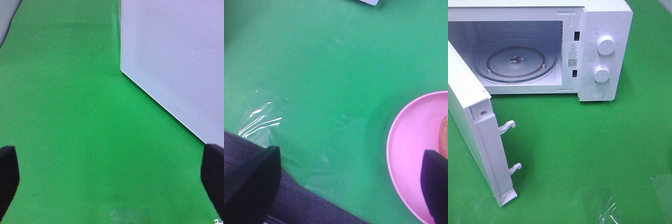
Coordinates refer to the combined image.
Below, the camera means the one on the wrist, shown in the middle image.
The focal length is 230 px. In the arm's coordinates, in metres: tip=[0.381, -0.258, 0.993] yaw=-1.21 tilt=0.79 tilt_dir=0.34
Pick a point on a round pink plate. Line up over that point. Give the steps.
Round pink plate: pixel (414, 140)
Where the gripper would land: (347, 192)
Offset right in the picture ≈ 0.104 m
Offset up in the picture ≈ 0.075 m
Picture right, in the arm's axes = (cos(yaw), sin(yaw)) = (cos(-1.21), sin(-1.21)) = (0.353, -0.936)
Picture up, in the arm's axes = (-sin(yaw), cos(yaw)) = (0.936, 0.353)
Move = offset right × picture right + offset up × picture up = 0.104 × (0.353, -0.936) + 0.075 × (0.936, 0.353) = (0.107, -0.071) m
Goal = tip + move = (0.381, -0.258) + (0.107, -0.071) = (0.488, -0.329) m
Length of the move = √(0.107² + (-0.071)²) = 0.128 m
Lined up already (within 0.02 m)? 0.128 ≥ 0.02, so no
